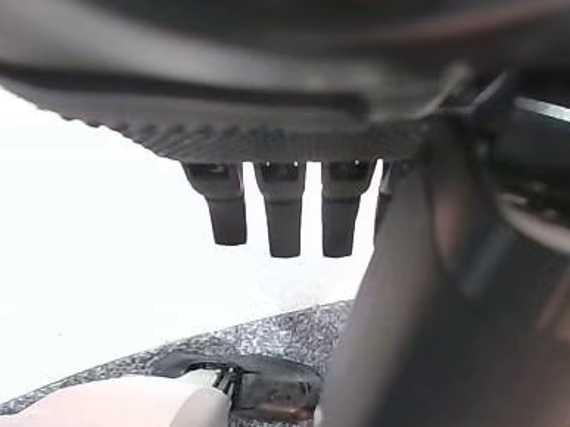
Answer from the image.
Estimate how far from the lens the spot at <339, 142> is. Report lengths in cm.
about 7.1 centimetres
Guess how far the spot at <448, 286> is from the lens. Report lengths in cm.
about 5.3 centimetres
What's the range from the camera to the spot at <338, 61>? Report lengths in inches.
about 2.2 inches
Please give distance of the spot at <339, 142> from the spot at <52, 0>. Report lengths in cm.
about 4.0 centimetres
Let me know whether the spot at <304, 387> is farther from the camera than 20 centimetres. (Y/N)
Y
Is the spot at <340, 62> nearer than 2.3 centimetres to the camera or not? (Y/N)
N
